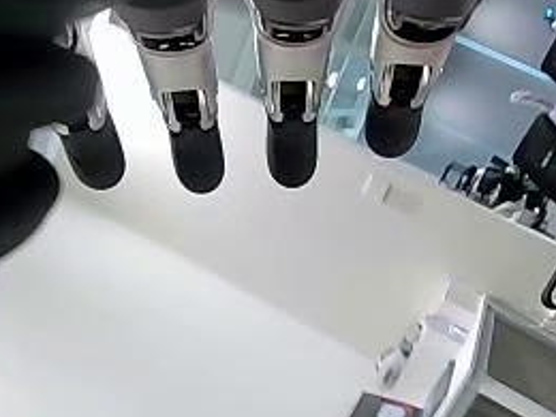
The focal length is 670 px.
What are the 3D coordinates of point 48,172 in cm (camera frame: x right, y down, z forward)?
(-2.1, -0.3, 6.4)

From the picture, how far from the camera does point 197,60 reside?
5.91 inches

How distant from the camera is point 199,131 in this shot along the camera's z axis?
6.93 inches

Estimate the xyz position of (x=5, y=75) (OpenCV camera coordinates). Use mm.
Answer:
(-21, -10, 54)

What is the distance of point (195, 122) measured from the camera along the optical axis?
172 mm

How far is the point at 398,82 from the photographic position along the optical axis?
15.8 cm

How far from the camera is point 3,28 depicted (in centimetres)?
5.3

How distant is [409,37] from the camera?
0.13 metres

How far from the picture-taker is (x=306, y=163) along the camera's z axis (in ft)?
0.61

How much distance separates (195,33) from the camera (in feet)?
0.46

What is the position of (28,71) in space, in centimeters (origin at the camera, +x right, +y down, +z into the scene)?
(-2.0, -1.1, 5.6)

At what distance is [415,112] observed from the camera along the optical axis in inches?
6.91
